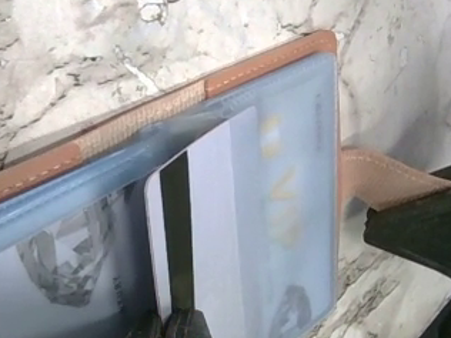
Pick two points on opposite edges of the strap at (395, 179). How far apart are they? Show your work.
True size ≈ 1.6 cm
Edge pixels: (387, 207), (401, 163)
Size in the image = √((401 - 387)² + (207 - 163)²) = 46 px
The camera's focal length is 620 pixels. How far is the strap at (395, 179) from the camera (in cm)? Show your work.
Distance from the camera = focal length · true size / size in the image = 620 · 1.6 / 46 = 21.6 cm
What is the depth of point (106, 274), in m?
0.139
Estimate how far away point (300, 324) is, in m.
0.214
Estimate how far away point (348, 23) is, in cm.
19.9
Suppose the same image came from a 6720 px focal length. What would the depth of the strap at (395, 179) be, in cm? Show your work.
Distance from the camera = focal length · true size / size in the image = 6720 · 1.6 / 46 = 233.7 cm
